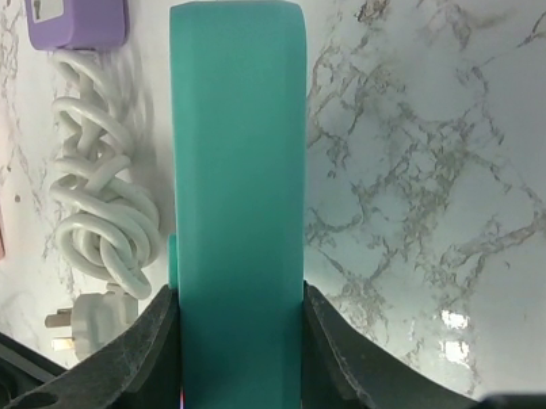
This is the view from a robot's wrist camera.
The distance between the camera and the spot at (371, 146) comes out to 20.5 cm.
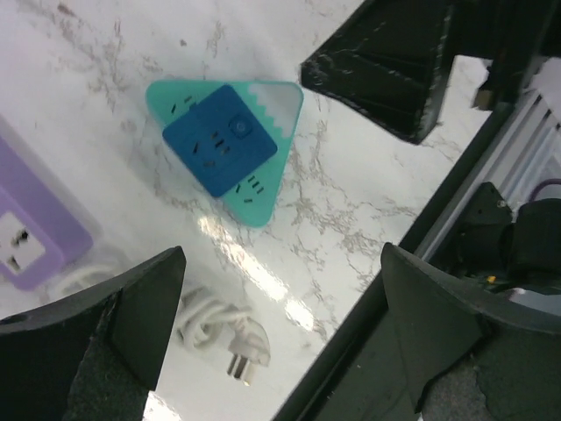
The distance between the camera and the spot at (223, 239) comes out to 32.0 cm.
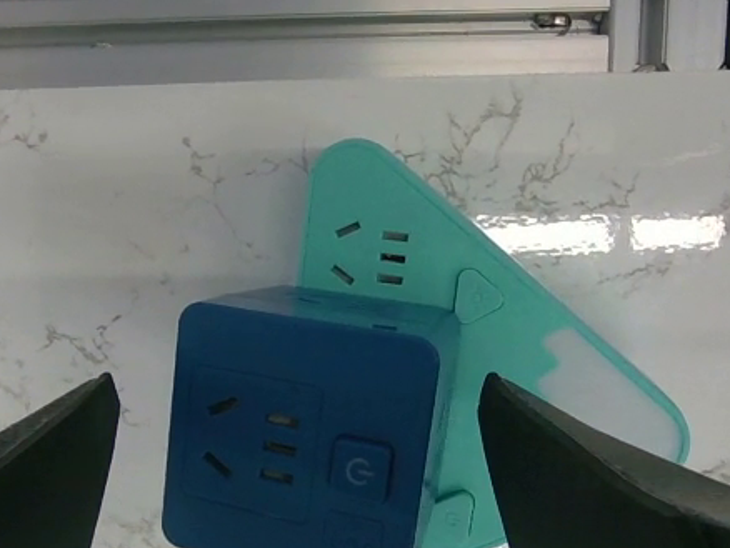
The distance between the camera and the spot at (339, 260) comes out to 19.6 cm.
